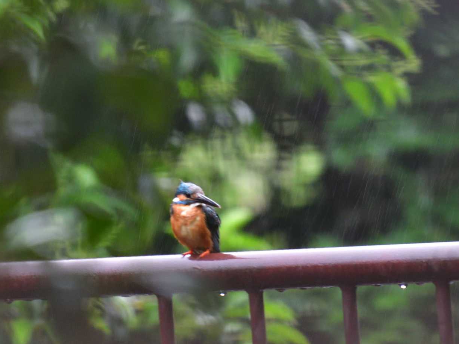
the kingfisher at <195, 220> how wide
0.07 metres
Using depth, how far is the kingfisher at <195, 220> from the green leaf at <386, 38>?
0.52 metres
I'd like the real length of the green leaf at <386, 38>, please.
0.11 metres
